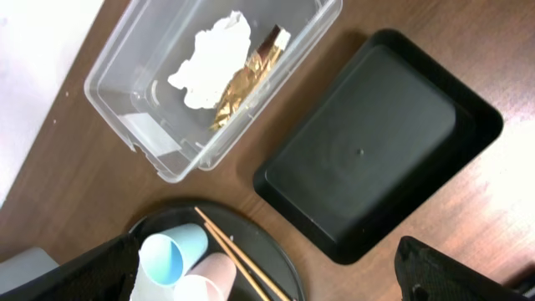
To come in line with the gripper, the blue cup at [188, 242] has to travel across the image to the right.
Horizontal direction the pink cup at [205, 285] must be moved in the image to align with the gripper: right.
